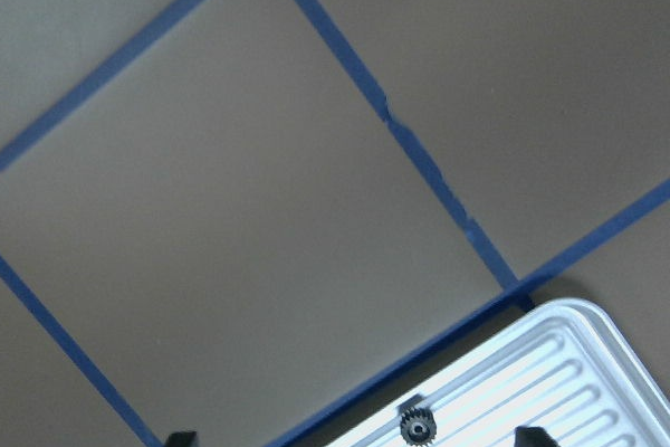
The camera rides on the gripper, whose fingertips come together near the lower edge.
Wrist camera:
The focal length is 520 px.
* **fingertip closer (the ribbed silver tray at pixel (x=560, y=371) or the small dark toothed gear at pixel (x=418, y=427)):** small dark toothed gear
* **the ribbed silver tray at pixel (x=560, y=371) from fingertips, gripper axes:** right: 13.3 cm, down: 2.8 cm, forward: 14.6 cm
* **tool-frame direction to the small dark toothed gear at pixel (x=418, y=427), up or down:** down
